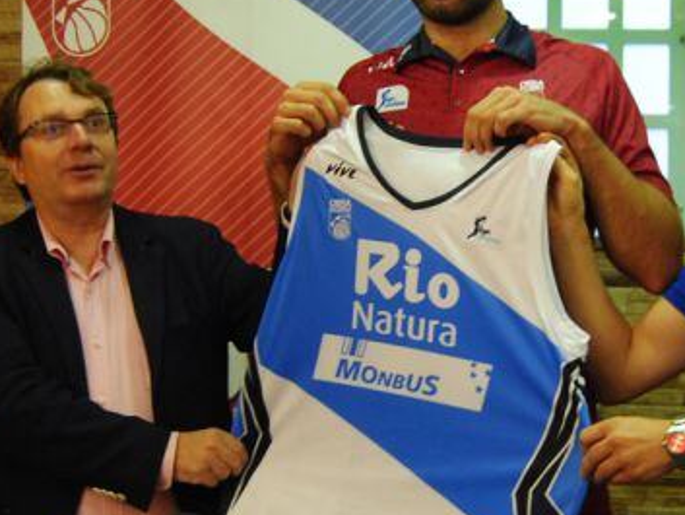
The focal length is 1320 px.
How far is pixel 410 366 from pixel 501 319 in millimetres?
163

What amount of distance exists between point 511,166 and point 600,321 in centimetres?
29

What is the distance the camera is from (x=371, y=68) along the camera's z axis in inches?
98.8

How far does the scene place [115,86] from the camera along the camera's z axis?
360 centimetres

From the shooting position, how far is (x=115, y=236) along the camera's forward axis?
2.53 m

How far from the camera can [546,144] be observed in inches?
80.1

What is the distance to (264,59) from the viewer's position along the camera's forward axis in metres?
3.45

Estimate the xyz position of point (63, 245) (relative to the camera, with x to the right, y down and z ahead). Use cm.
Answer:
(-52, -2, 251)

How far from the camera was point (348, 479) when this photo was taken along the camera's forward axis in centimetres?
199

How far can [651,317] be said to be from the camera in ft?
7.21

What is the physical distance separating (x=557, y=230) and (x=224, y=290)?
2.46 ft

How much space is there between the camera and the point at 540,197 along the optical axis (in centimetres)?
200

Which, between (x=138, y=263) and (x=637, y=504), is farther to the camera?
(x=637, y=504)

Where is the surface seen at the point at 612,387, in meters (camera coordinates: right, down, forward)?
(0.45, 0.22, 2.18)

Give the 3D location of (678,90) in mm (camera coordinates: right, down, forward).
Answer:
(1017, -507, 3962)

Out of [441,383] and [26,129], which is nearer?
[441,383]

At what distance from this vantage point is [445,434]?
197cm

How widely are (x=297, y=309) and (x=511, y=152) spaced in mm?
421

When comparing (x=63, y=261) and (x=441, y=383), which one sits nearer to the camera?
(x=441, y=383)

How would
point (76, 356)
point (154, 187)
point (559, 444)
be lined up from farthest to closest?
1. point (154, 187)
2. point (76, 356)
3. point (559, 444)

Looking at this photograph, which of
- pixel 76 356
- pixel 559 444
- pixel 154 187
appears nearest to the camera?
pixel 559 444

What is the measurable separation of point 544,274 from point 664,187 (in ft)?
1.46

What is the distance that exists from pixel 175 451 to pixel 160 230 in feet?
1.64
